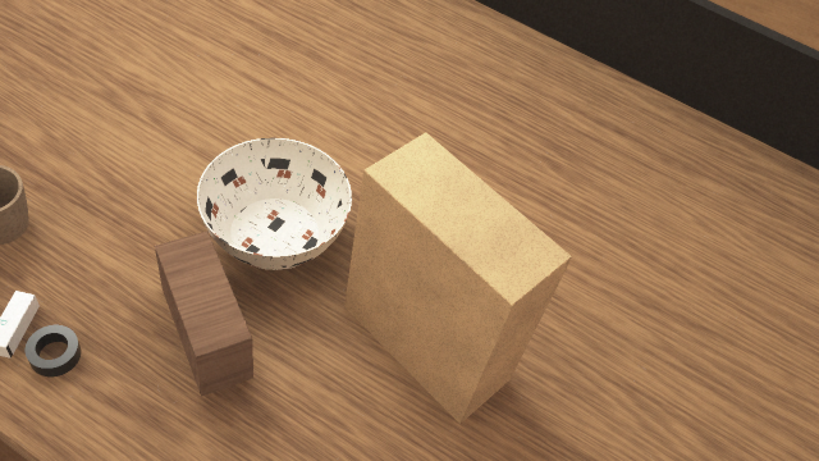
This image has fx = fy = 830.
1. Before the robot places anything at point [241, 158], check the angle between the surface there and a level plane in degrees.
Around 74°.
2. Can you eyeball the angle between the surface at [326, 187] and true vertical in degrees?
Around 25°.
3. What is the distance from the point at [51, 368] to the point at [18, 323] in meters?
Around 0.065m.
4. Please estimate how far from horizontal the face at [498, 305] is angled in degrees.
Around 90°.
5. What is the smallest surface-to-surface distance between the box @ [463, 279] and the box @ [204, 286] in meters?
Around 0.127m.
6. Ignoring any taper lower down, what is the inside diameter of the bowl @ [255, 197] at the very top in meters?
Around 0.172m.
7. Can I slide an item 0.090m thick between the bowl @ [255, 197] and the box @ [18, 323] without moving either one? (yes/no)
Yes.
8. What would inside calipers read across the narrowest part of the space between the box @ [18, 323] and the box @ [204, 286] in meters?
Around 0.130m.
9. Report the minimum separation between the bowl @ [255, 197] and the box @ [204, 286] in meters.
Around 0.005m.
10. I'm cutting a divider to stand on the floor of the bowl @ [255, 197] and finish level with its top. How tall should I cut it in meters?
Around 0.074m.
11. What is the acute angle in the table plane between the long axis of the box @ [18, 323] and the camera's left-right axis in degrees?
Around 80°.
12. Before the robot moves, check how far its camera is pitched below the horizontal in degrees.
Around 52°.
